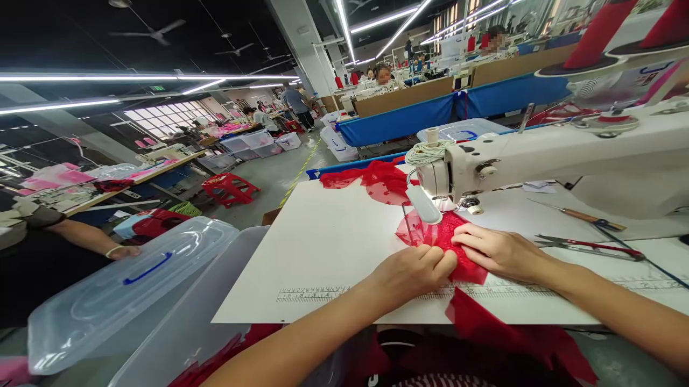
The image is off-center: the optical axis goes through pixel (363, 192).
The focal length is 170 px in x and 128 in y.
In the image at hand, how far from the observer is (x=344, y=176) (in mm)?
637

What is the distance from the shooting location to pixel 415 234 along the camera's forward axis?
0.345m

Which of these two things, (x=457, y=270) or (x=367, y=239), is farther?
(x=367, y=239)

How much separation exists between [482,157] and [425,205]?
10.3cm

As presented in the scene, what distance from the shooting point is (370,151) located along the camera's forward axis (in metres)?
2.173

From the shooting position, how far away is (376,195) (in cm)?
50.4

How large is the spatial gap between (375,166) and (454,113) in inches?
61.75

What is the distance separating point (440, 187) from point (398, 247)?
7.63 inches

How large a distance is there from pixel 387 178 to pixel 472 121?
1.005 m

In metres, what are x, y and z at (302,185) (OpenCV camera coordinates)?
(-0.241, -0.034, 0.674)

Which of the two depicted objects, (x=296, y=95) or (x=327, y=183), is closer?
(x=327, y=183)

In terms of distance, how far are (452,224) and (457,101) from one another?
68.67 inches

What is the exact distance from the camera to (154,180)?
247.0 centimetres

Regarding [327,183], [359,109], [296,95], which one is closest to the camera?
[327,183]

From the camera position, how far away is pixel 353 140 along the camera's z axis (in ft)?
5.446

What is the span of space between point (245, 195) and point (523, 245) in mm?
2595

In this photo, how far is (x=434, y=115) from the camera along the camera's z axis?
5.167ft

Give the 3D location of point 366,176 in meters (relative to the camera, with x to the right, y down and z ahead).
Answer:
(0.009, -0.073, 0.601)

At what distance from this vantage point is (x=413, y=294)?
0.217 metres

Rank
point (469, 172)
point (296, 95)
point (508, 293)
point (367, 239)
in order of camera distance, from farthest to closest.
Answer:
point (296, 95) → point (367, 239) → point (508, 293) → point (469, 172)

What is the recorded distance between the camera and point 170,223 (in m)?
2.044

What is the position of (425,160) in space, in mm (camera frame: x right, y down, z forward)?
(80, -54, 220)
